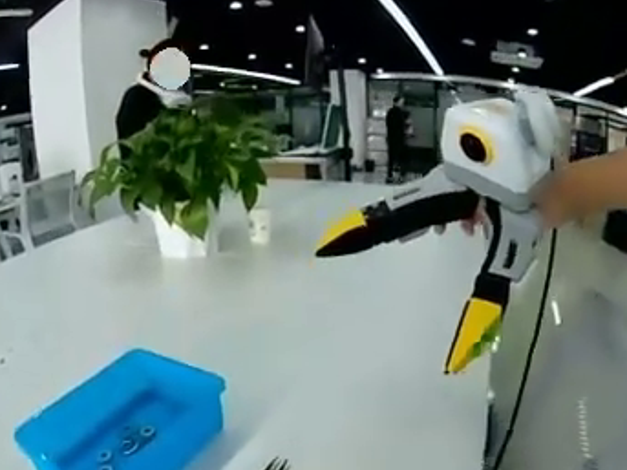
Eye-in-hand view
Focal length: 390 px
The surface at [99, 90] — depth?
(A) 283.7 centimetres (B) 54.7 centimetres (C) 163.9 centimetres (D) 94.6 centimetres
A
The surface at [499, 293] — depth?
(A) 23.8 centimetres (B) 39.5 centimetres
A
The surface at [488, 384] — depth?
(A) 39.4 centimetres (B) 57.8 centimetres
A
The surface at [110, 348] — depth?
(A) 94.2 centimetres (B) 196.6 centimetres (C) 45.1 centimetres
C
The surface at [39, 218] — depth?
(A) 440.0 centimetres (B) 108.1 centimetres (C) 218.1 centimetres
C
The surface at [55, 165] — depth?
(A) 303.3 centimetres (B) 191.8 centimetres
A
